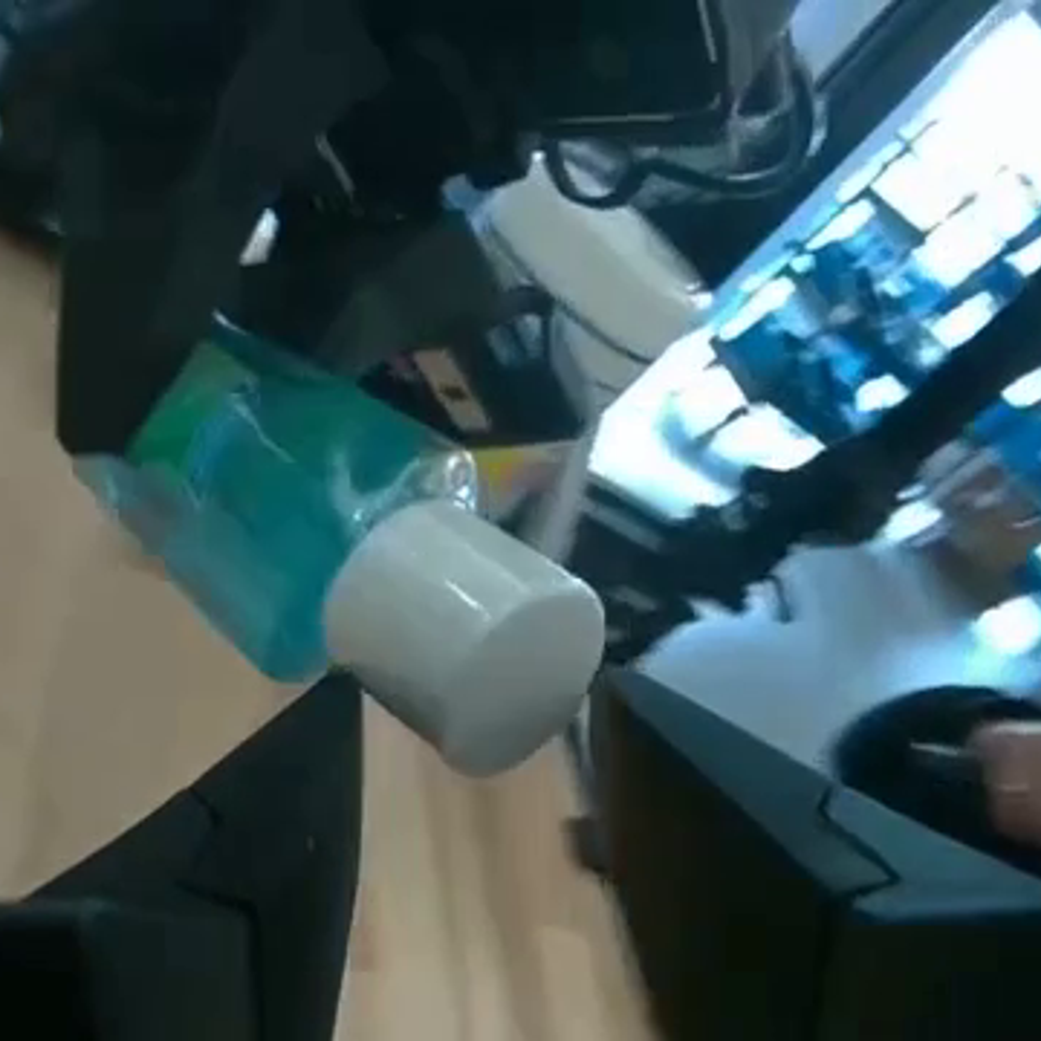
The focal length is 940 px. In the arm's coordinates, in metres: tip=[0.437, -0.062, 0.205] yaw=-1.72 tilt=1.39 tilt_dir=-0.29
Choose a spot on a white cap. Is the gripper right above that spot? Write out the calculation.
White cap: pixel (469, 634)
Going straight down, the gripper lands at: (488, 692)
Error right in the image ≈ -0.009 m
Error up in the image ≈ -0.002 m
Image right, in the arm's axes = (cos(yaw), sin(yaw)) = (cos(-1.72), sin(-1.72)) = (-0.149, -0.989)
Image up, in the arm's axes = (-sin(yaw), cos(yaw)) = (0.989, -0.149)
Move = error right × image right + error up × image up = -0.009 × (-0.149, -0.989) + (-0.002) × (0.989, -0.149) = (-0.001, 0.009) m
New position = tip + move = (0.437, -0.062) + (-0.001, 0.009) = (0.436, -0.053) m
Length of the move = √((-0.001)² + 0.009²) = 0.009 m
Lined up (within 0.02 m)? 0.009 < 0.02, so yes
